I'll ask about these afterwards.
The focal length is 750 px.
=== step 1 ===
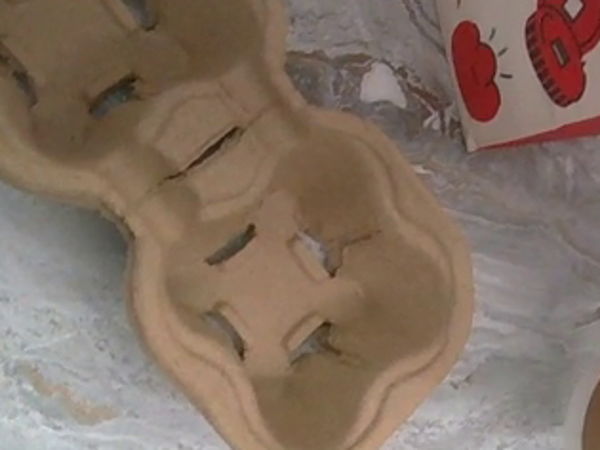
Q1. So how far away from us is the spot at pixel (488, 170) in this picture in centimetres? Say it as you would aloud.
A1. thirty-three centimetres

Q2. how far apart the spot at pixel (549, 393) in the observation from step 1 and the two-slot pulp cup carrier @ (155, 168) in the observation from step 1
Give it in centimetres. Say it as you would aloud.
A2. twenty-one centimetres

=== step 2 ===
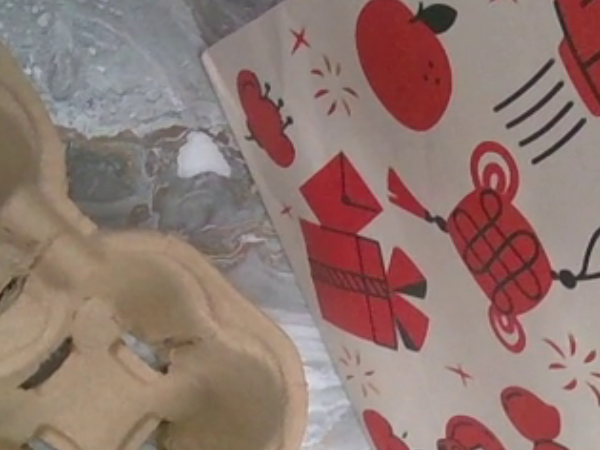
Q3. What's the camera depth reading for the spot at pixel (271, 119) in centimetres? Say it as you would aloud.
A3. twenty-eight centimetres

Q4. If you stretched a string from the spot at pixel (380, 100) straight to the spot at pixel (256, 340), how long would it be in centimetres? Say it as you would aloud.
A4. nine centimetres

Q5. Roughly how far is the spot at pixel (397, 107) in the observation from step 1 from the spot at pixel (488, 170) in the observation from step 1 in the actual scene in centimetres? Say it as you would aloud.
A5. five centimetres

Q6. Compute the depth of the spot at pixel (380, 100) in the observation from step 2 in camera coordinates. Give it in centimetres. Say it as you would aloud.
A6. twenty-two centimetres

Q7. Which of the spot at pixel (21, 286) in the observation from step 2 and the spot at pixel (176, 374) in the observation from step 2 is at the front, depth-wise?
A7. the spot at pixel (21, 286) in the observation from step 2

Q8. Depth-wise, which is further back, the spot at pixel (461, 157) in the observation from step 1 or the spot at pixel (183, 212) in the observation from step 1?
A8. the spot at pixel (461, 157) in the observation from step 1

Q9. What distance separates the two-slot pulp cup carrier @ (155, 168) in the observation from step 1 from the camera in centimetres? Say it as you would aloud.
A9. twenty-two centimetres

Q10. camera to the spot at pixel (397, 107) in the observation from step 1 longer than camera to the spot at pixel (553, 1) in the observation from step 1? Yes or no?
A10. yes

